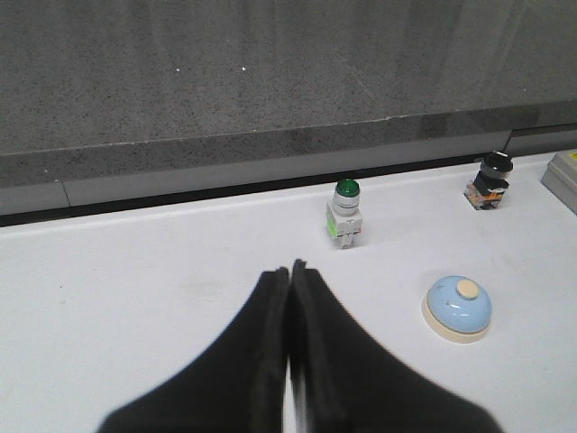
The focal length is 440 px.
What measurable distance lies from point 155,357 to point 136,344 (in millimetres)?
23

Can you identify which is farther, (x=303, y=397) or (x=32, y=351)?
(x=32, y=351)

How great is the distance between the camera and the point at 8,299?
419mm

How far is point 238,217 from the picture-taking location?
52.2 centimetres

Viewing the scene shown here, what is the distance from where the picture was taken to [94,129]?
0.470 meters

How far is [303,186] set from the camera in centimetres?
58.0

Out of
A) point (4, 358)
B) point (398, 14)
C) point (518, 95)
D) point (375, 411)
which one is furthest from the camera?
point (398, 14)

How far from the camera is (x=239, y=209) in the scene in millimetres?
532

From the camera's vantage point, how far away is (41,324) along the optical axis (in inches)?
15.87

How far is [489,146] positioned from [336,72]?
0.241m

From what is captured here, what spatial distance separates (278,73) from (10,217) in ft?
1.196

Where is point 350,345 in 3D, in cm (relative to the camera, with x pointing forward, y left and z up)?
(7.9, -1.1, -2.7)

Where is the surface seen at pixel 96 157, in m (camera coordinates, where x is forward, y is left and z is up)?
(0.456, 0.197, 0.040)

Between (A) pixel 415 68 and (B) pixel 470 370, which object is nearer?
(B) pixel 470 370

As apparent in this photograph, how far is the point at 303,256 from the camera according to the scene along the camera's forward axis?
48.5 centimetres

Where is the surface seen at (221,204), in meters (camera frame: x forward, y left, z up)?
(0.536, 0.083, -0.009)

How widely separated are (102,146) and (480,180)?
436 millimetres

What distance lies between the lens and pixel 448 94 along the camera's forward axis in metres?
0.584

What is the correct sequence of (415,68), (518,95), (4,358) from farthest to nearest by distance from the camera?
(415,68)
(518,95)
(4,358)

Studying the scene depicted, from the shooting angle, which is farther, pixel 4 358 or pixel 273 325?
pixel 4 358

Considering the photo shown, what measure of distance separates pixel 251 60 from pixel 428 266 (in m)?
0.365

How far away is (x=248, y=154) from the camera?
50.5 centimetres

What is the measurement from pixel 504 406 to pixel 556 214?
28.9 cm
